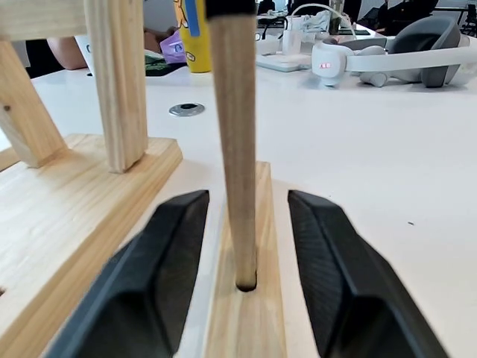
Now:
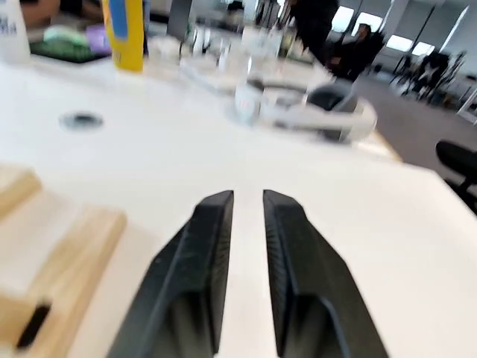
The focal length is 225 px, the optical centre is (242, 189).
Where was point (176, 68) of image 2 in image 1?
hidden
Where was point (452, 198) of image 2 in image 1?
out of view
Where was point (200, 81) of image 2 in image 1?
[268, 64]
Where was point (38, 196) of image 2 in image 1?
[184, 162]
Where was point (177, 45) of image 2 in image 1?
hidden
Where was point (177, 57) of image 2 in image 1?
hidden
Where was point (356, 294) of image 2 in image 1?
on the gripper
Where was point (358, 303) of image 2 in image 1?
on the gripper
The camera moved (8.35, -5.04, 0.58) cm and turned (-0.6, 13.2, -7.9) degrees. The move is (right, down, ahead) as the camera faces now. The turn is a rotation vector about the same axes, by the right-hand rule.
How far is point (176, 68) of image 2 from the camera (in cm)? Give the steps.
In image 1: hidden, so can't triangulate
Depth by eye ≈ 66.6 cm
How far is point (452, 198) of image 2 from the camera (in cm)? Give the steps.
In image 1: out of view, so can't triangulate
Depth by eye ≈ 38.3 cm
